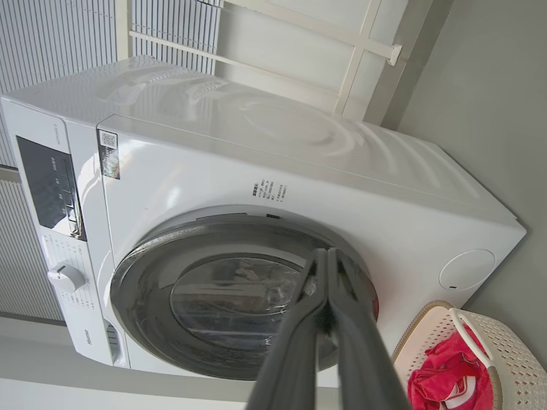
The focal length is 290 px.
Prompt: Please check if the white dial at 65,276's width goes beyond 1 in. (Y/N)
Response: Y

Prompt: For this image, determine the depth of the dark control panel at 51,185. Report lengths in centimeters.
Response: Depth: 41.9 cm.

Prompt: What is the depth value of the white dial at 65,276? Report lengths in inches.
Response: 19.4 in from the camera.

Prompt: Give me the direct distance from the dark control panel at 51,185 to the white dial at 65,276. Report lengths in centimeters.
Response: approx 16.9 cm

